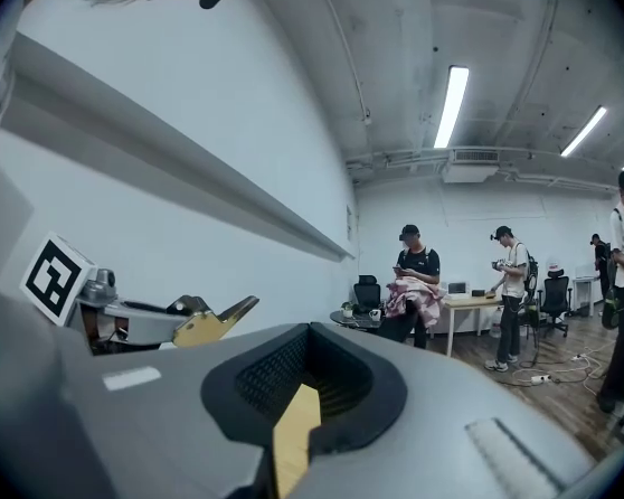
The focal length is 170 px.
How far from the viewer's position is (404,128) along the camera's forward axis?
6.406 feet

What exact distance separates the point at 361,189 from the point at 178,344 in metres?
3.60

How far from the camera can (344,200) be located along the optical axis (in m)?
2.38

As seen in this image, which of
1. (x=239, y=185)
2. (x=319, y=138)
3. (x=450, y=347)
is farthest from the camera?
(x=450, y=347)

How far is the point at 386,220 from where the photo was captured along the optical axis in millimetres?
3005

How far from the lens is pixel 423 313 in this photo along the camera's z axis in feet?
2.50

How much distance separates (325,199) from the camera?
5.032 feet

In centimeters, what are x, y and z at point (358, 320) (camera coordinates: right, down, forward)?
(41.0, 63.1, 141.9)

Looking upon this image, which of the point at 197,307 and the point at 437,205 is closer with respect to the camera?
the point at 197,307

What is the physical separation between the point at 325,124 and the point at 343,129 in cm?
41.1

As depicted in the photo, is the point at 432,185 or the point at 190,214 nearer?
the point at 190,214

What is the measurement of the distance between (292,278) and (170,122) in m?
1.11

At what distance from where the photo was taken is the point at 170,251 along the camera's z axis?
47.3 cm

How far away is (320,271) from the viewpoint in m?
1.78

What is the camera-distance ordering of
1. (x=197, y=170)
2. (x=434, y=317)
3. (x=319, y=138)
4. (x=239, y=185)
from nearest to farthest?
(x=197, y=170) < (x=239, y=185) < (x=434, y=317) < (x=319, y=138)

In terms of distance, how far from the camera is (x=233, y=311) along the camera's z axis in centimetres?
20.9

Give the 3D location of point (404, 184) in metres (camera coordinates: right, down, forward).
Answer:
(1.804, -1.258, 2.920)

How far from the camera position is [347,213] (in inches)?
97.64

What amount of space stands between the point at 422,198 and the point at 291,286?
2959 mm

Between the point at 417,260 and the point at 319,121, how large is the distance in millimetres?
1793

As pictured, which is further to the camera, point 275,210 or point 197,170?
point 275,210

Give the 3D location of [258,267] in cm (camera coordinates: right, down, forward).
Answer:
(-29.2, 10.3, 90.6)

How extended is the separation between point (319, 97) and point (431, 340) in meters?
3.88
